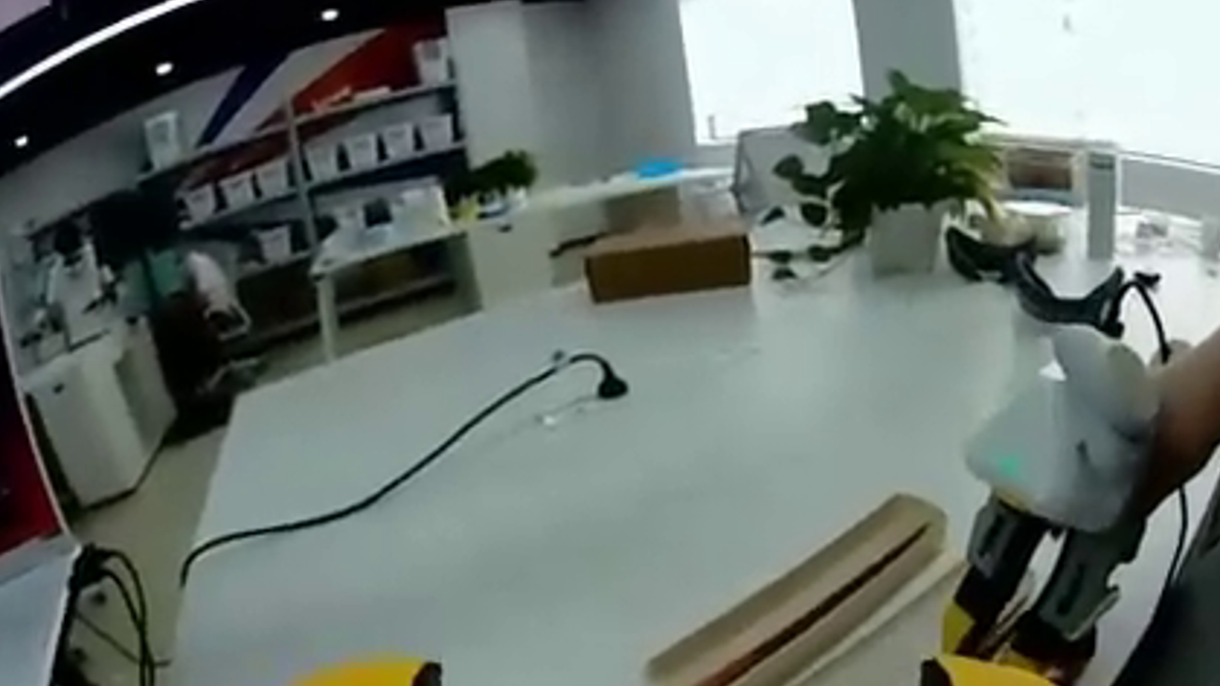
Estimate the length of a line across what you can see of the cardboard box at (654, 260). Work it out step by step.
Physical size ≈ 30.1 cm
Edges: (584, 269), (749, 250)
Size in pixels = √((749 - 584)² + (269 - 250)²) = 166 px
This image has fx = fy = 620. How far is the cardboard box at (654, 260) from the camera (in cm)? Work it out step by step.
Depth = focal length × physical size / size in pixels = 620 × 30.1 / 166 = 112.4 cm
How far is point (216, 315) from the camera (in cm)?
342.4
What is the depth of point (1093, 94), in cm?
201.4
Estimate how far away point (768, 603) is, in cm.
37.8
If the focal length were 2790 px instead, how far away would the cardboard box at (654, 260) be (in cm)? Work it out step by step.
Depth = focal length × physical size / size in pixels = 2790 × 30.1 / 166 = 505.9 cm
